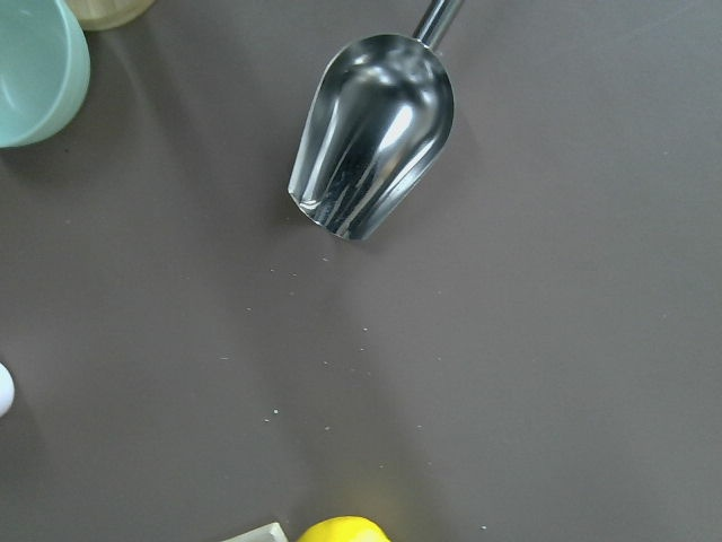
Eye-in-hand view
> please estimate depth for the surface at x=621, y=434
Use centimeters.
39 centimeters
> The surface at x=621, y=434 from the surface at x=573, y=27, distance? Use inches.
12 inches
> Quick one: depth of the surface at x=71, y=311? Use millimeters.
448 millimeters
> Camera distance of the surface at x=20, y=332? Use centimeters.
46 centimeters
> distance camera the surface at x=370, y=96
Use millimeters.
362 millimeters
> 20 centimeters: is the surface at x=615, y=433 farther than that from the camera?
yes
